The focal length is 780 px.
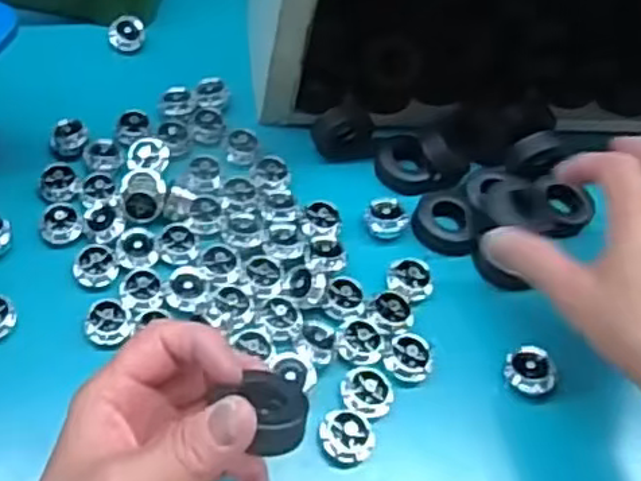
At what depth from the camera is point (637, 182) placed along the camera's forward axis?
0.434 metres

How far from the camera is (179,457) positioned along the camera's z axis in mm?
290

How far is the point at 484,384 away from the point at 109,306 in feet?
0.677

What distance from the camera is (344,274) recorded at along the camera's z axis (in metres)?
0.457

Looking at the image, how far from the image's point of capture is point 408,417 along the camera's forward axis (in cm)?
43.3

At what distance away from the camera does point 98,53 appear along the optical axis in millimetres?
528

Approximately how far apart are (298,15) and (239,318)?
17.5 centimetres

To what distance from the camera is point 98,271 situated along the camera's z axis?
0.427m

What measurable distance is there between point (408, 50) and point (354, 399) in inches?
8.95

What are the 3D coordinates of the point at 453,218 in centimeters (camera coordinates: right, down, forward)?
(7.6, -1.5, 50.0)

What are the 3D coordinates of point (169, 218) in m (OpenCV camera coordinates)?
(-0.091, -0.013, 0.452)

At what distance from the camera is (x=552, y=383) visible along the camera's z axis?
0.450m

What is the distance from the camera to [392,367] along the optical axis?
1.434 ft

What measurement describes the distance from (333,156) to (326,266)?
0.093 meters

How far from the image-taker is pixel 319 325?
1.421 feet

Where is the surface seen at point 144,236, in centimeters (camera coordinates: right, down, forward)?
(-10.3, -0.2, 44.0)
